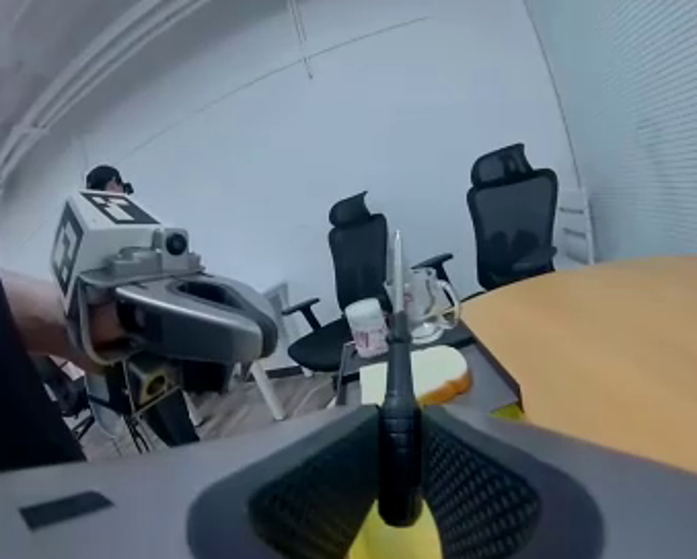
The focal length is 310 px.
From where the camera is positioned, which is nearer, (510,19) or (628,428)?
(628,428)

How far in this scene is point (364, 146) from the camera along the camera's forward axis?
1.83 meters

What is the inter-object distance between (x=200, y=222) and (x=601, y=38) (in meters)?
2.71

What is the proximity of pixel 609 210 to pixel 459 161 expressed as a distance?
87.7 cm

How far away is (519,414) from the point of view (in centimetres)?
27.9

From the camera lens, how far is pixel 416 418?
0.11 meters

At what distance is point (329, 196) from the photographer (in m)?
1.98

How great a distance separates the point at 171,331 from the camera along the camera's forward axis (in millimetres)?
173

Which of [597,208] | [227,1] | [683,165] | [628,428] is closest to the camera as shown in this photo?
[628,428]

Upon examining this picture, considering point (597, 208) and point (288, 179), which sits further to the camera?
point (288, 179)

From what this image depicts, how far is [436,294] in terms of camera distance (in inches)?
17.42

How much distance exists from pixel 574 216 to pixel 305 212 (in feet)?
5.51

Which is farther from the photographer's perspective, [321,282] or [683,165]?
[321,282]

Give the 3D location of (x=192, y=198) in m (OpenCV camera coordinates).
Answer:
(-1.252, -0.620, 2.347)

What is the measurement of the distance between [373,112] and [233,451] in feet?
6.57

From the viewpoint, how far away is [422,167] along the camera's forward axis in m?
1.74

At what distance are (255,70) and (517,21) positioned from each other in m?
1.77

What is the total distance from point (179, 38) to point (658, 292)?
10.965 ft

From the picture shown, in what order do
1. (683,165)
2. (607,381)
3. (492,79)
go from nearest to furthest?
(607,381) → (683,165) → (492,79)

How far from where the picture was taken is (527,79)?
1378 millimetres

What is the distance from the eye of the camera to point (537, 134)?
4.734 feet

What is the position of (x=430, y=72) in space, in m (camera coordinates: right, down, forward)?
(0.456, -1.240, 1.576)

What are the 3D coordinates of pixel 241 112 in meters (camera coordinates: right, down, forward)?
(-0.806, -1.185, 2.051)
